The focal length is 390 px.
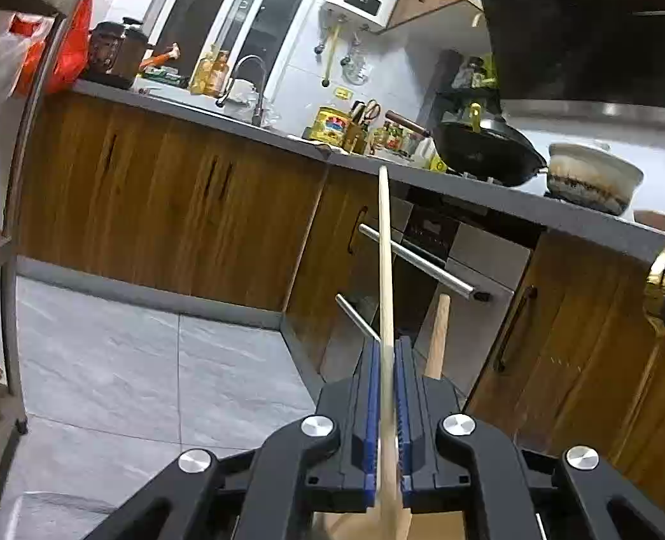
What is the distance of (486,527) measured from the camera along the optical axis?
0.050 meters

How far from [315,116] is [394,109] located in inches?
16.36

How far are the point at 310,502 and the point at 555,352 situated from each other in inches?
21.58

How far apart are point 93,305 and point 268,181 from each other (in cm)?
84.3

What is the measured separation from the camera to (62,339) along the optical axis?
40.90 inches

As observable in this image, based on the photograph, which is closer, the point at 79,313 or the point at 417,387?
the point at 417,387

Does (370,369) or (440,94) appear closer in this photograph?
(370,369)

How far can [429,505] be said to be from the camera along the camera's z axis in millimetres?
66

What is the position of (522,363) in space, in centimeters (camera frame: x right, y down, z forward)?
(29.5, 15.1, 55.4)

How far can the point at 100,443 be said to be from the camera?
75.5 cm

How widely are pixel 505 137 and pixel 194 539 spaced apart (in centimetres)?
113.0

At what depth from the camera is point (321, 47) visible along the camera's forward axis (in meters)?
1.831

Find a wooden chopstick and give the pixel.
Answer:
(384, 245)

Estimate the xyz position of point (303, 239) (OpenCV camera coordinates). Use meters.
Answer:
(-0.119, -0.123, 1.583)

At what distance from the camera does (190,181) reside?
1355mm

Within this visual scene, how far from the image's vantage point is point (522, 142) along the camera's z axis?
3.188 feet

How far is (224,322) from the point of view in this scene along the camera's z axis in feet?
5.206

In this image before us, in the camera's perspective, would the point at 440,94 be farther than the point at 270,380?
Yes
